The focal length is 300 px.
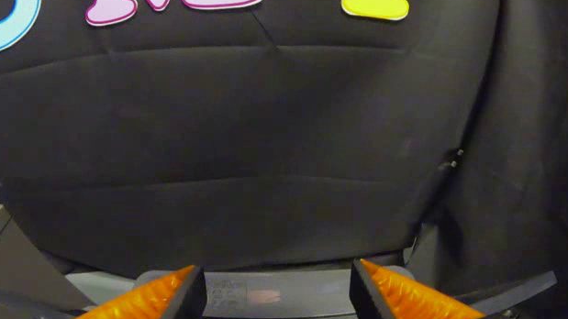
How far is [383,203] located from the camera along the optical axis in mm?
799

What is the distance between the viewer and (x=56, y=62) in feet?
1.489

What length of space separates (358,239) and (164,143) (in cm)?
63.9

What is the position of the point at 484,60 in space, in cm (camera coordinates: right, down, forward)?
(49.2, -27.1, 57.5)

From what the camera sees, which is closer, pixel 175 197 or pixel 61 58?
pixel 61 58

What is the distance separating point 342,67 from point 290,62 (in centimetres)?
10.6

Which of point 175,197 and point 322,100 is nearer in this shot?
point 322,100

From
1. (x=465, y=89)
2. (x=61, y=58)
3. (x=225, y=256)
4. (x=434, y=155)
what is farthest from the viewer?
(x=225, y=256)

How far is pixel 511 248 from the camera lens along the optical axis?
0.569 meters

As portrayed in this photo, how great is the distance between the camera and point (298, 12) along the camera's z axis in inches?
19.21

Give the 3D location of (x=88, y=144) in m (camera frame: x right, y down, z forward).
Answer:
(-0.439, -0.037, 0.574)

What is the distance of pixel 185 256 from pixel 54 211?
427mm

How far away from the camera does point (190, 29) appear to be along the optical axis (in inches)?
18.90

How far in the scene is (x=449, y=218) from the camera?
0.791 m

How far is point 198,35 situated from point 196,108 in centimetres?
16.7

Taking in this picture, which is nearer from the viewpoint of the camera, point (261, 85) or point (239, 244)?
point (261, 85)

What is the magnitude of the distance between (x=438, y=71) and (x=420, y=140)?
0.200m

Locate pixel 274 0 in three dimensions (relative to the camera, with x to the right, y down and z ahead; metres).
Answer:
(-0.015, -0.327, 0.469)

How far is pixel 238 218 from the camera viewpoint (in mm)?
757

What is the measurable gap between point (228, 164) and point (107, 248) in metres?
0.530

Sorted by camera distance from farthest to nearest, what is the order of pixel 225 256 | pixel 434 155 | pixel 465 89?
1. pixel 225 256
2. pixel 434 155
3. pixel 465 89

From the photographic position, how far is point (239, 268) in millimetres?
886

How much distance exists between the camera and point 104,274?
999mm
